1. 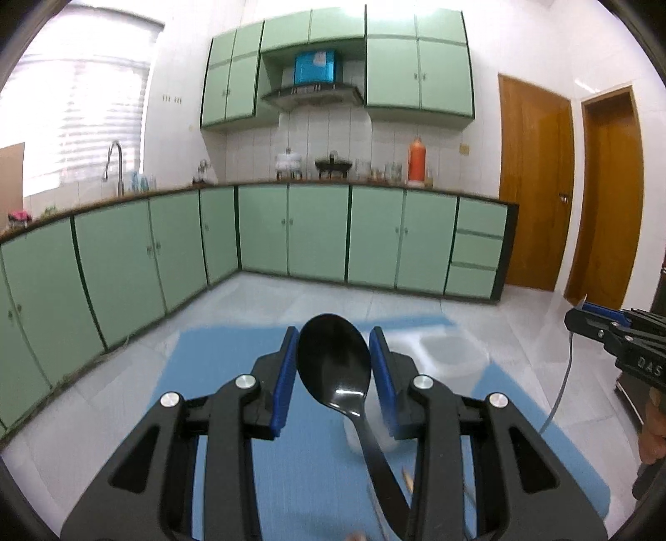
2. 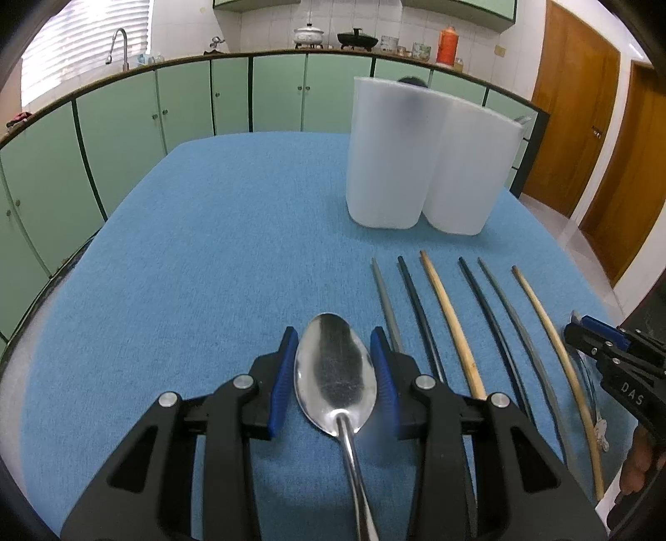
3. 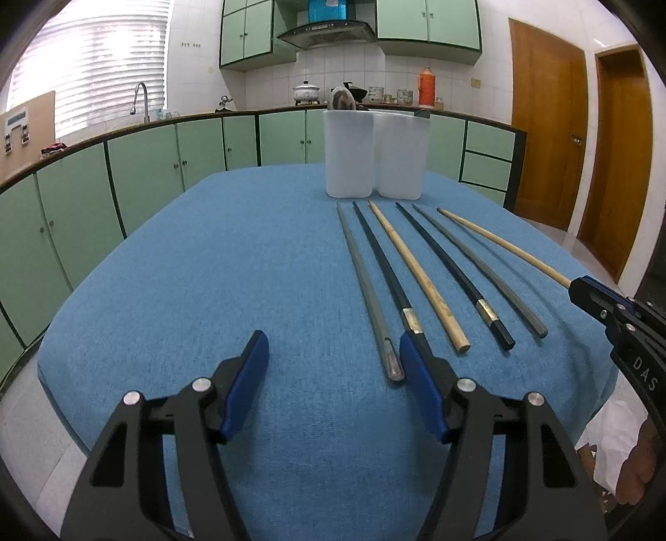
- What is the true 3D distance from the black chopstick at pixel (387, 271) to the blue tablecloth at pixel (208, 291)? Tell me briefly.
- Straight line: 0.13 metres.
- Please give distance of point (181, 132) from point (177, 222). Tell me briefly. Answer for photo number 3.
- Roughly 1.40 metres.
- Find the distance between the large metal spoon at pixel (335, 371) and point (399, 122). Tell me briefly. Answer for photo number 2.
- 0.16 metres
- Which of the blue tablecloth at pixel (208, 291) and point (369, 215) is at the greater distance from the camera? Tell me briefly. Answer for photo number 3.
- Point (369, 215) is more distant.
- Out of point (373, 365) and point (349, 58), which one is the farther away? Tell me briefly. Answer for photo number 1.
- Point (349, 58), I'd say.
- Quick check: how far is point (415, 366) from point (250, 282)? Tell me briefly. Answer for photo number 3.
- Close to 0.12 metres.
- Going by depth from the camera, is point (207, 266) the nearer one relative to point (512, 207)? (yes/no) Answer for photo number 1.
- No
